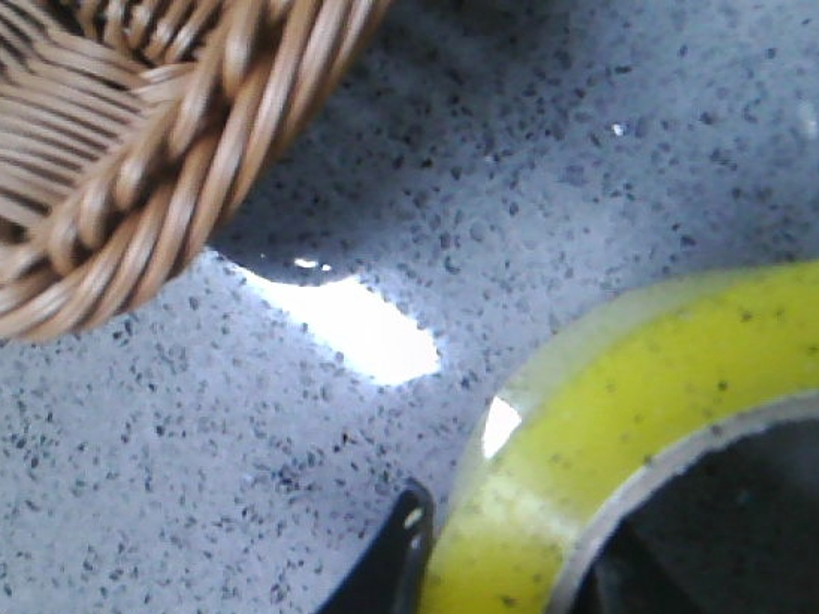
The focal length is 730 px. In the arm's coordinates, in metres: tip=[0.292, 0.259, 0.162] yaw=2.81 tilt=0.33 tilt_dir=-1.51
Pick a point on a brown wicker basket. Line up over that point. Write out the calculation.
Brown wicker basket: at (163, 168)
Where the gripper would land: (483, 541)
Offset right in the picture ≈ -0.036 m
Offset up in the picture ≈ 0.058 m
Picture right, in the arm's axes = (cos(yaw), sin(yaw)) = (cos(2.81), sin(2.81)) = (-0.946, 0.326)
Picture up, in the arm's axes = (-sin(yaw), cos(yaw)) = (-0.326, -0.946)
Move = offset right * picture right + offset up * picture up = -0.036 * (-0.946, 0.326) + 0.058 * (-0.326, -0.946) = (0.015, -0.067) m
New position = tip + move = (0.292, 0.259) + (0.015, -0.067) = (0.307, 0.192) m
Length of the move = sqrt(0.015^2 + (-0.067)^2) = 0.069 m
Lined up before the move (within 0.02 m)? 0.069 >= 0.02, so no
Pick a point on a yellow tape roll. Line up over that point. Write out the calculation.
Yellow tape roll: at (688, 354)
Where the gripper would land: (483, 541)
Offset right in the picture ≈ 0.029 m
Offset up in the picture ≈ 0.031 m
Picture right, in the arm's axes = (cos(yaw), sin(yaw)) = (cos(2.81), sin(2.81)) = (-0.946, 0.326)
Picture up, in the arm's axes = (-sin(yaw), cos(yaw)) = (-0.326, -0.946)
Move = offset right * picture right + offset up * picture up = 0.029 * (-0.946, 0.326) + 0.031 * (-0.326, -0.946) = (-0.038, -0.020) m
New position = tip + move = (0.292, 0.259) + (-0.038, -0.020) = (0.254, 0.239) m
Length of the move = sqrt((-0.038)^2 + (-0.020)^2) = 0.043 m
Lined up before the move (within 0.02 m)? 0.043 >= 0.02, so no
